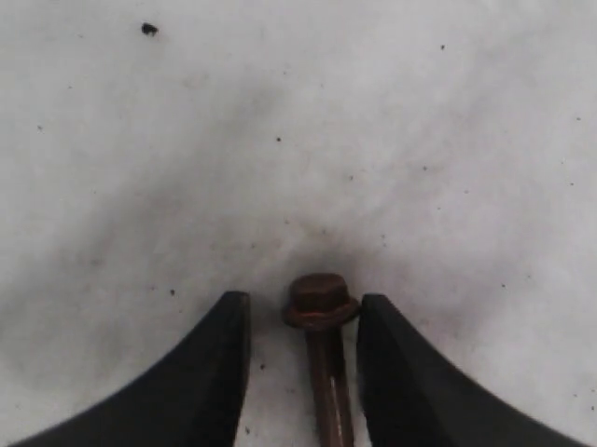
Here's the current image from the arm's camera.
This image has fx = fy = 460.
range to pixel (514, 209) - 142 mm.
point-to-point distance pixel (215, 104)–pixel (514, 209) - 94 mm.
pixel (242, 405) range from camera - 121 mm.
